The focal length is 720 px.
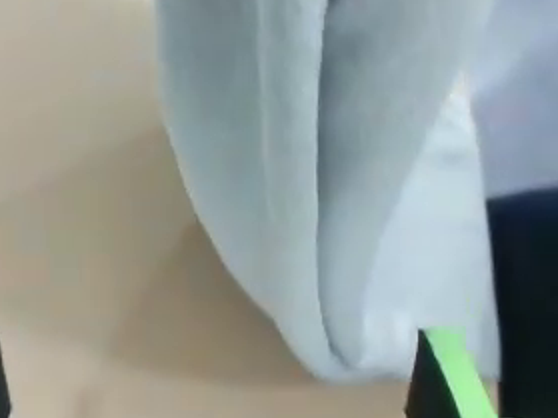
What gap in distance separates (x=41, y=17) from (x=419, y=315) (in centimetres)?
37.9

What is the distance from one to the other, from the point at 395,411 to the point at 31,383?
28.0 cm

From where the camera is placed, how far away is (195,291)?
503 millimetres

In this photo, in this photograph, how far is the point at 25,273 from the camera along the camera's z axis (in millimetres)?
448

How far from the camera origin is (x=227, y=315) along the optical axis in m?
0.51

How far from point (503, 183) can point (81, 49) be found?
166.6cm

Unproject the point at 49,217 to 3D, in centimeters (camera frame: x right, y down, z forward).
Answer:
(-15.2, 0.7, 46.6)

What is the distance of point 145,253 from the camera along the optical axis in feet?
1.62

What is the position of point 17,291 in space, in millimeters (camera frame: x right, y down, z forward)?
(-166, 54, 442)

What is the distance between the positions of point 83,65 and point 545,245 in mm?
436

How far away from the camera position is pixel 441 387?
0.403ft

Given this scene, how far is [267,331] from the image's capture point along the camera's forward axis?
522 millimetres

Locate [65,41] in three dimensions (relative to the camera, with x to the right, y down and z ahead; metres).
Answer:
(-0.156, -0.122, 0.506)

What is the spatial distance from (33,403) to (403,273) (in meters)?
0.31

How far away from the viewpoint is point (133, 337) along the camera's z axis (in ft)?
1.55

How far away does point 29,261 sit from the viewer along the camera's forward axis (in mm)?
451

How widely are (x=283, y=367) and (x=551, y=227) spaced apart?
0.30 m

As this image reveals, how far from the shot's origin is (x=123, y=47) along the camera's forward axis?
20.80 inches
